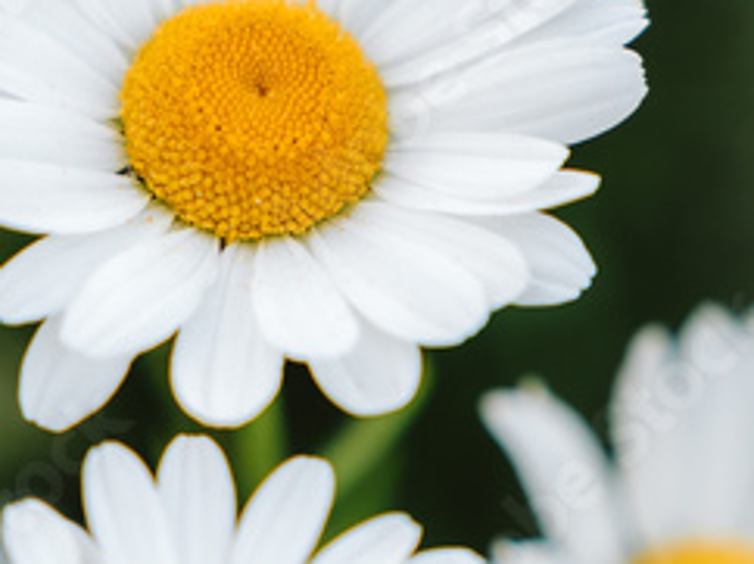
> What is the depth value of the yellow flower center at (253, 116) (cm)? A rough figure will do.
It's 17 centimetres away.
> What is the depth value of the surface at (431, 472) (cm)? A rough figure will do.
It's 25 centimetres away.
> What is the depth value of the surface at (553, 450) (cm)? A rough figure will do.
It's 21 centimetres away.
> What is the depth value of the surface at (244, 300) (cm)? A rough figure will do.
It's 17 centimetres away.
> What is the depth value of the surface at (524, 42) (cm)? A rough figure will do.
It's 17 centimetres away.
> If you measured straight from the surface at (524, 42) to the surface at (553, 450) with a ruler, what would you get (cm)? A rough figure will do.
Looks like 4 centimetres.
